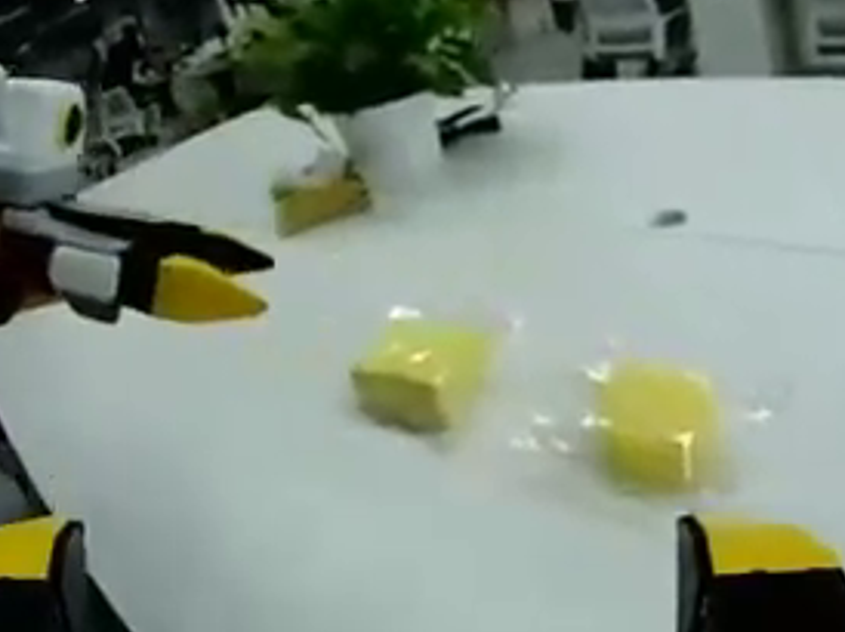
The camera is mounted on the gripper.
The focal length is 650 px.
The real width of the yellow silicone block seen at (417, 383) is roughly 3 in.
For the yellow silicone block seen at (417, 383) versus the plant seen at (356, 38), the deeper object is the plant.
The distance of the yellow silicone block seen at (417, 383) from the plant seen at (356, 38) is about 22 in.
